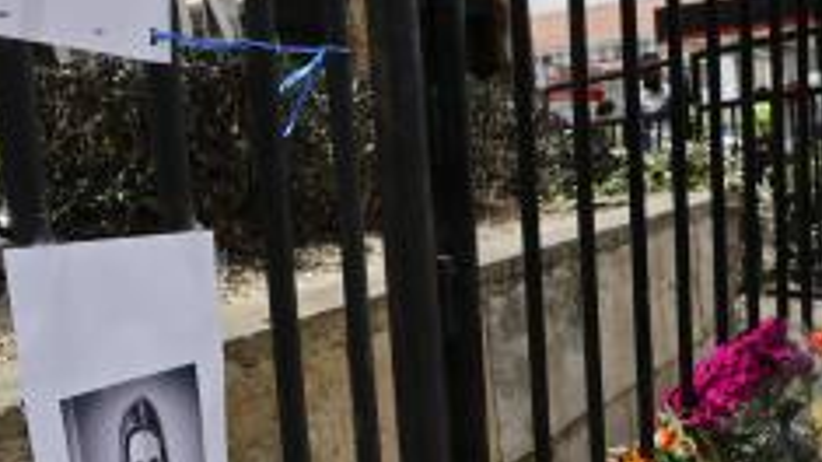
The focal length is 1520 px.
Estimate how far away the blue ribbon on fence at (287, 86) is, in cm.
128.5
